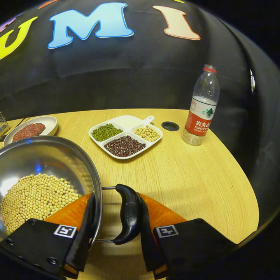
Query: Out of pixel [128, 146] and the table seen at [196, 183], which is closer in?
(A) the table seen at [196, 183]
(B) pixel [128, 146]
Result: (A)
Query: closest to cam between pixel [193, 119] and pixel [148, 189]?
(A) pixel [193, 119]
(B) pixel [148, 189]
Result: (B)
Query: What distance separates pixel [33, 207] from the camera?
(A) 0.425 m
(B) 0.064 m
(C) 0.121 m
(D) 0.227 m
Result: (C)
